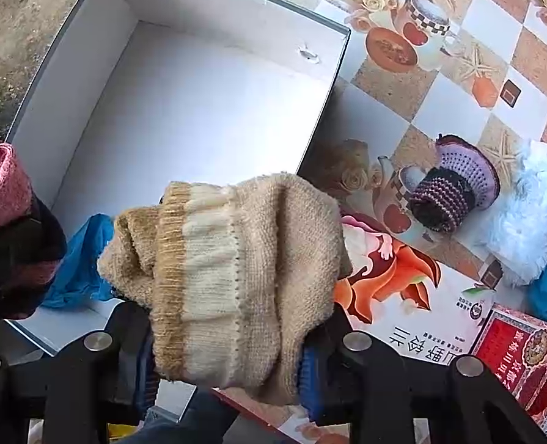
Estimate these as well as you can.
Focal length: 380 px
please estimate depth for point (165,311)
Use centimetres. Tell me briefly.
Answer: It's about 8.1 cm away.
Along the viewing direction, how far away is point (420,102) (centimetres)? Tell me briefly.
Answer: Looks like 31.3 cm.
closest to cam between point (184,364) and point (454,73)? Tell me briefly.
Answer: Point (184,364) is closer.
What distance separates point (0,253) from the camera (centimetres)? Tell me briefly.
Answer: 11.6 cm or so.
